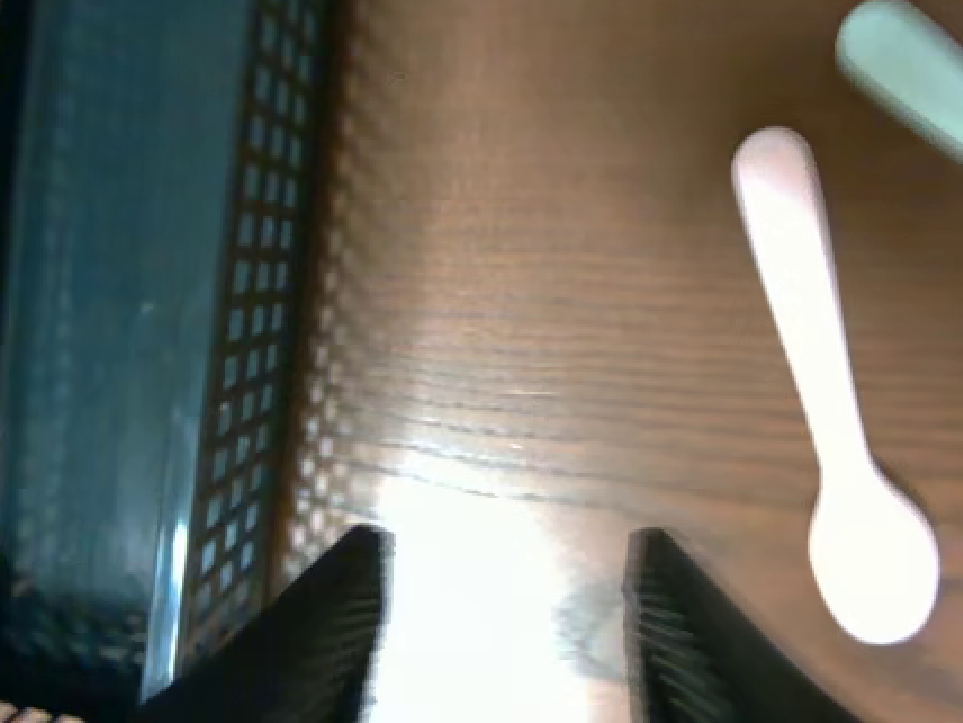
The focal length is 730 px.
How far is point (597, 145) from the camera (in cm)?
22.5
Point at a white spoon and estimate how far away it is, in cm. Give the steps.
Pixel: (869, 532)
Edges: (742, 146), (902, 641)
Span in pixels = √((902 − 742)² + (641 − 146)²) = 520 px
Actual span ≈ 15.9 cm
Distance = focal length × actual span / span in pixels = 730 × 15.9 / 520 = 22.3 cm
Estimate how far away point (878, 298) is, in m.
0.218
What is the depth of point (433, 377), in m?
0.234
